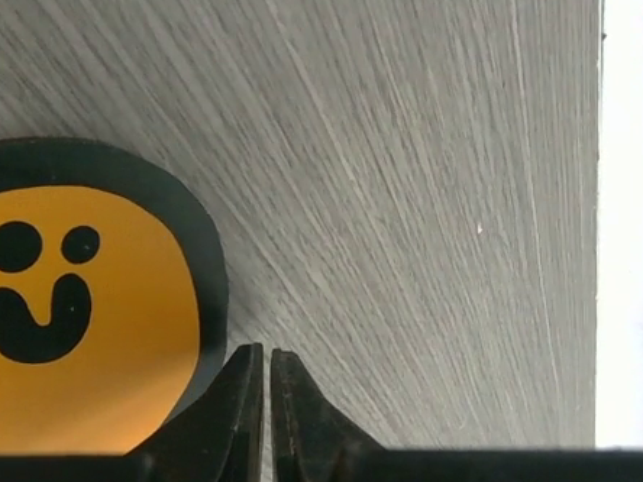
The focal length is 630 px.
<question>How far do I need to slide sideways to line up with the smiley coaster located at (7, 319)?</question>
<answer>Should be 45 mm to the left.</answer>
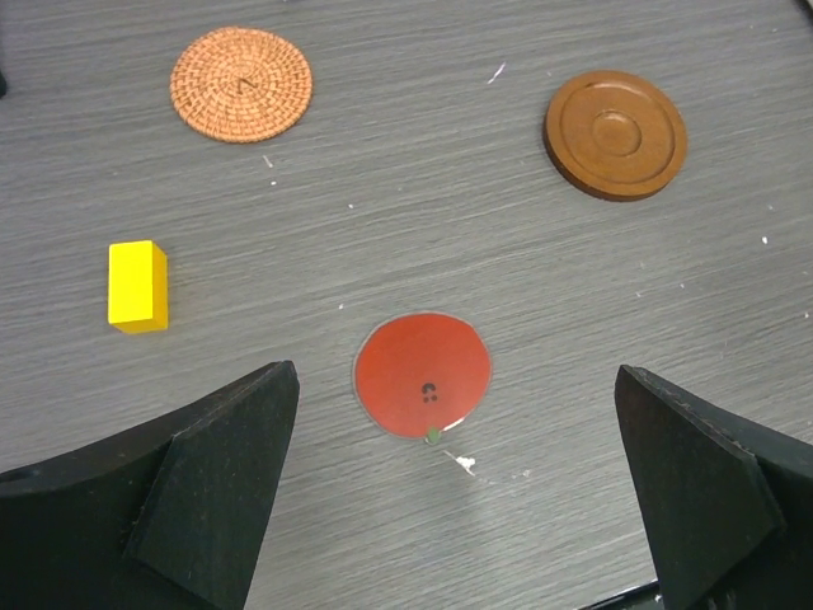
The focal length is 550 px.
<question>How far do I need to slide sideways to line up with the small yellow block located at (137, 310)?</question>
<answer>Should be 188 mm to the left.</answer>
